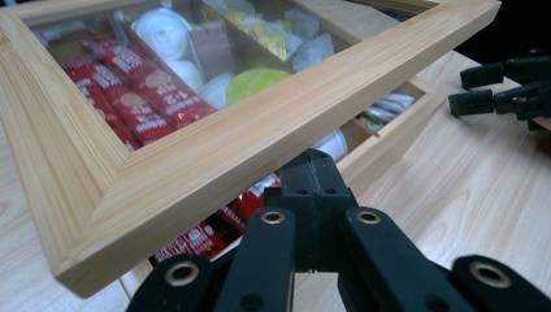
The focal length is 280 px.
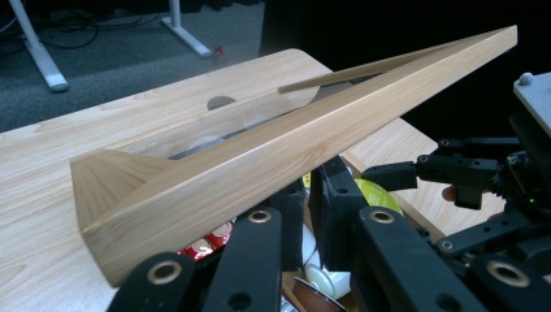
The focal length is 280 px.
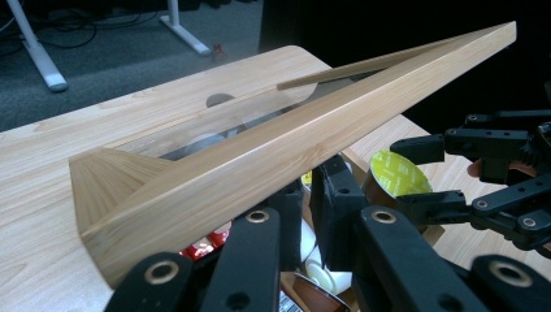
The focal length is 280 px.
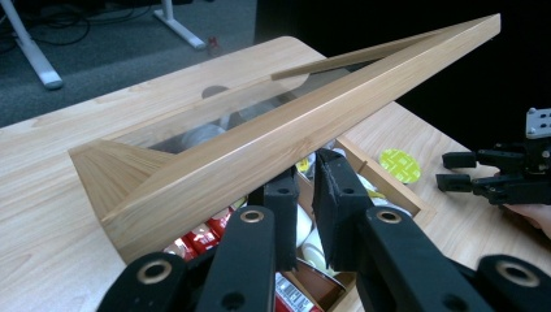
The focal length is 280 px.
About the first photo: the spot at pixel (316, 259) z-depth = 8 cm
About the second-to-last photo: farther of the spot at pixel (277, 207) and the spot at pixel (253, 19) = the spot at pixel (253, 19)
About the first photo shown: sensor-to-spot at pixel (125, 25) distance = 21 cm
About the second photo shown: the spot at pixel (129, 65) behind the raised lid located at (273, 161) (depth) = 147 cm
